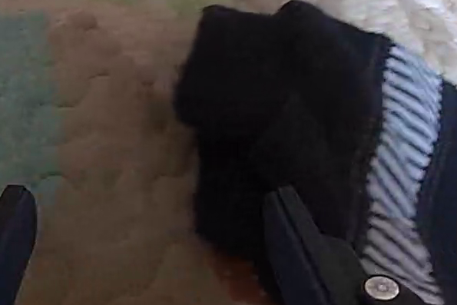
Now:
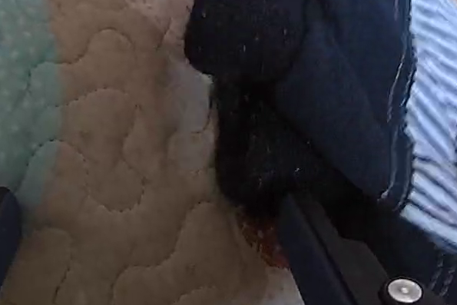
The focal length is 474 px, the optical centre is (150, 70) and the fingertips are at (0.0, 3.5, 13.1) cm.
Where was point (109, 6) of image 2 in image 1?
[105, 52]
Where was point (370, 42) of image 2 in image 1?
[342, 104]
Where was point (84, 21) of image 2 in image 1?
[82, 66]
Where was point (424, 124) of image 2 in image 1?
[385, 181]
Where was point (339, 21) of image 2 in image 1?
[315, 83]
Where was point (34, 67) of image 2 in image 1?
[36, 108]
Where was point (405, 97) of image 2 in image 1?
[370, 157]
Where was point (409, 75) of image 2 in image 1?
[376, 136]
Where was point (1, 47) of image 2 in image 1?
[7, 87]
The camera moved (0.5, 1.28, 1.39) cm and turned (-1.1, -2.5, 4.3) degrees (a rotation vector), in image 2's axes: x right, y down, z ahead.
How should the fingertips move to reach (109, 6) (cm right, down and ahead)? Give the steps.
Match in image 1: (105, 52)
Lens distortion: small
With the camera's turn undone = (105, 52) rotated by (1.1, 2.5, -4.3) degrees = (124, 46)
Shift in y = 46 - 6 = 40 px
Pixels from centre = 46 - 70 = -24 px
Depth = (focal length * move down - pixels from centre * move ahead) / shift = (474 * 1.28 - (-24) * 1.39) / 40 = (606.72 - (-33.36)) / 40 = 640.08 / 40 = 16.0 cm
Right of the camera = (x - centre x) * depth / focal length = (109 - 150) * 16.0 / 474 = -1.4 cm
Down from the camera = (y - centre y) * depth / focal length = (6 - 70) * 16.0 / 474 = -2.2 cm
Offset = (right, down, depth) - fingertips = (-1.4, -2.2, 16.0) - (0.0, 3.5, 13.1) = (-1.4, -5.7, 2.9) cm
Would the fingertips close on that exact spot? no
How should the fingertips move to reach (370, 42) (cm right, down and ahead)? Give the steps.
Match in image 1: (342, 104)
Lens distortion: too large to triangulate
Depth ~ 14.1 cm
Right of the camera ~ 7.1 cm
Down from the camera ~ -0.9 cm
Offset = (right, down, depth) - fingertips = (7.1, -0.9, 14.1) - (0.0, 3.5, 13.1) = (7.1, -4.4, 1.0) cm
Would the fingertips close on that exact spot? no
